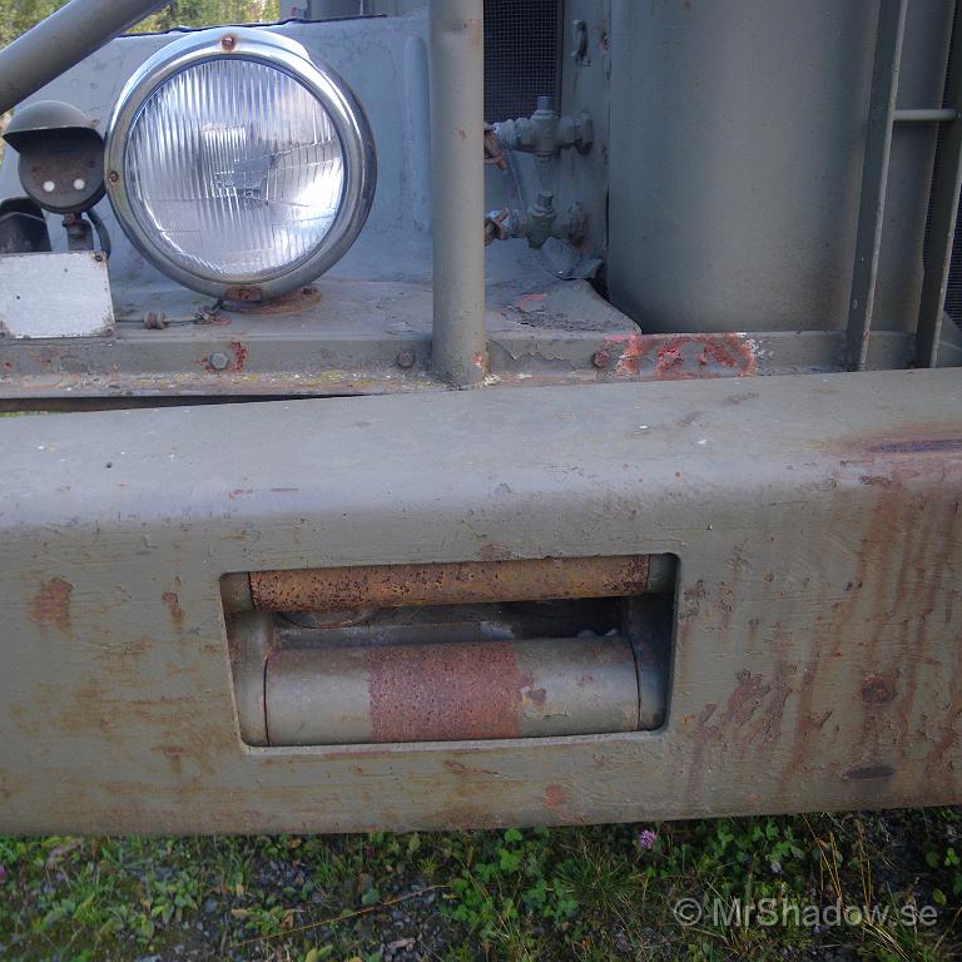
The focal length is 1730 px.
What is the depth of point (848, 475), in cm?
108.4
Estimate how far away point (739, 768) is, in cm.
114.6
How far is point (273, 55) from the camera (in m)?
1.248
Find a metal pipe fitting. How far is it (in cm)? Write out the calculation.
Location: (536, 223)
Opposite edges: (484, 226), (586, 219)
Size in the image = sqrt((586 - 484)^2 + (226 - 219)^2) = 102 px
Actual size ≈ 8.9 cm
Distance from the camera = focal length * actual size / size in the image = 1730 * 8.9 / 102 = 151.0 cm
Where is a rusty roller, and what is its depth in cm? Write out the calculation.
Location: (457, 581)
Opposite edges: (237, 593), (673, 574)
Size in the image = sqrt((673 - 237)^2 + (593 - 574)^2) = 436 px
Actual size ≈ 28.5 cm
Distance from the camera = focal length * actual size / size in the image = 1730 * 28.5 / 436 = 113.1 cm
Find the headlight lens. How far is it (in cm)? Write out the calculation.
Location: (239, 164)
Opposite edges: (143, 67), (335, 259)
Size in the image = sqrt((335 - 143)^2 + (259 - 67)^2) = 272 px
Actual size ≈ 20.2 cm
Distance from the camera = focal length * actual size / size in the image = 1730 * 20.2 / 272 = 128.5 cm
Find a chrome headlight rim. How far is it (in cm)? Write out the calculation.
Location: (310, 82)
Opposite edges: (150, 58), (342, 256)
Size in the image = sqrt((342 - 150)^2 + (256 - 58)^2) = 276 px
Actual size ≈ 20.3 cm
Distance from the camera = focal length * actual size / size in the image = 1730 * 20.3 / 276 = 127.2 cm
